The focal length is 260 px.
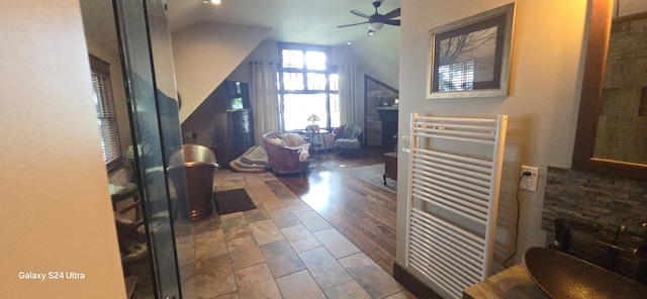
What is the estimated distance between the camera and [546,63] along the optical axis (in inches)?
43.5

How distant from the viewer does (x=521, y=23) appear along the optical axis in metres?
1.18

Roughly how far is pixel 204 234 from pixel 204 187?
2.13 ft

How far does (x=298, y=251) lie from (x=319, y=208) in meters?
1.10

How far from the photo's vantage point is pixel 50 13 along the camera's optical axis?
0.40 meters

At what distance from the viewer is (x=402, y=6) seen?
1792 mm

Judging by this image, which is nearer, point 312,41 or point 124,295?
point 124,295

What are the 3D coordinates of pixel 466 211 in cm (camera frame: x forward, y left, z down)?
(143, -80, 35)

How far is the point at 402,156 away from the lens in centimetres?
194

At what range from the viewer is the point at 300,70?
298 inches

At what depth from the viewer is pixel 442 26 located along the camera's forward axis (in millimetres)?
1496

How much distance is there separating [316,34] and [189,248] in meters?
5.68

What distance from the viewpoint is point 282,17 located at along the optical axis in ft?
15.9

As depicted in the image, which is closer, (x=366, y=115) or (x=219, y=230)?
(x=219, y=230)

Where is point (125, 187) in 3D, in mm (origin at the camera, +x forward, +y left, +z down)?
(609, 467, 90)

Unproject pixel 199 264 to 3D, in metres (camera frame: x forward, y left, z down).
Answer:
(2.36, 1.13, 1.05)

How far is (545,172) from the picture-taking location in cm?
115

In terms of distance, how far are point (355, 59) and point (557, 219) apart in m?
7.62

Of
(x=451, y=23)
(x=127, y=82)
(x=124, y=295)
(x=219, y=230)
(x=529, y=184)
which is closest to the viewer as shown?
(x=124, y=295)

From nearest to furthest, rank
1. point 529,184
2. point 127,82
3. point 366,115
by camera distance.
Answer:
point 127,82 → point 529,184 → point 366,115

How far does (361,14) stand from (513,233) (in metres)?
3.82

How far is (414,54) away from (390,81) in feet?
20.5

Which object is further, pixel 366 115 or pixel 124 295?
pixel 366 115
